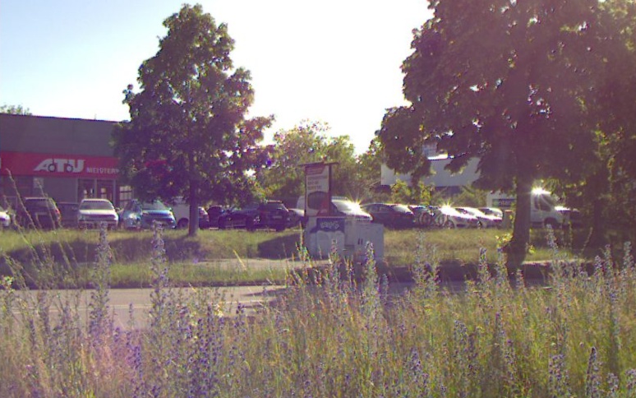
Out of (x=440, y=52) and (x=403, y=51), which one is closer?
(x=440, y=52)

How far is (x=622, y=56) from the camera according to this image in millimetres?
32179

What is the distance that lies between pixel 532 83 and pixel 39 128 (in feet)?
118

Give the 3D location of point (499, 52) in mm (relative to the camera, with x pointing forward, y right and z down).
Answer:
(34928, 7447, -5884)

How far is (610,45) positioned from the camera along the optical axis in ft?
106

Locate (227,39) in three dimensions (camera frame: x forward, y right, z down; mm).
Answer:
(32324, -3710, -6138)

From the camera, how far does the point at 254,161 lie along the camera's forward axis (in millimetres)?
31500

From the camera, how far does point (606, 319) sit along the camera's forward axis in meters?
5.74

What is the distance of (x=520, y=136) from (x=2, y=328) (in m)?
30.7

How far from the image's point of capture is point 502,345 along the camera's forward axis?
535cm

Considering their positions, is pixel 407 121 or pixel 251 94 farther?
pixel 407 121

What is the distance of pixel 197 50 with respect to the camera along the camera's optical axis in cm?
3106

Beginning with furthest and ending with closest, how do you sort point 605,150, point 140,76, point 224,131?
point 605,150 → point 140,76 → point 224,131

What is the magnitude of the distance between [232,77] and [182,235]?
6.12 meters

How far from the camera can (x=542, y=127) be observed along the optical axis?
32568mm

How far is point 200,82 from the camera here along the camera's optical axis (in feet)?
111

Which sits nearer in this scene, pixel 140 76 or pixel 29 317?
pixel 29 317

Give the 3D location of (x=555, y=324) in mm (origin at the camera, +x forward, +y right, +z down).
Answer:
(5468, 1520, 784)

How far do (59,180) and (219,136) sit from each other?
2810cm

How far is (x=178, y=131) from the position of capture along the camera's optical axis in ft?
115

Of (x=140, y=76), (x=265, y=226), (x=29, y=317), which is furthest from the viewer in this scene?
(x=265, y=226)

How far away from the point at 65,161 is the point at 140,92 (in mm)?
27477

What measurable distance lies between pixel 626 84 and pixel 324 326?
1253 inches
